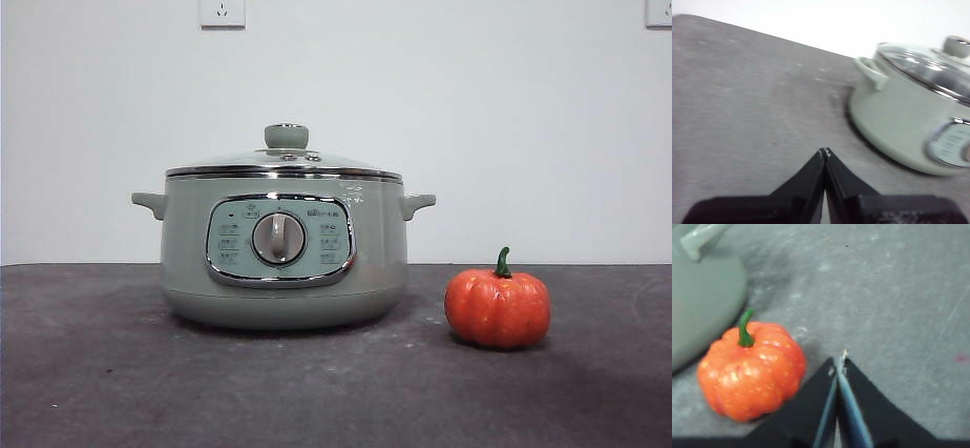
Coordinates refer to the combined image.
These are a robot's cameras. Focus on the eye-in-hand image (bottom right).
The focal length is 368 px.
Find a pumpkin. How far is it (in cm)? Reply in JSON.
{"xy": [751, 374], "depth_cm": 27.4}
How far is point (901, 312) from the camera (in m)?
0.357
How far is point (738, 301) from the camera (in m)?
0.411
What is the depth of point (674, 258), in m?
0.335
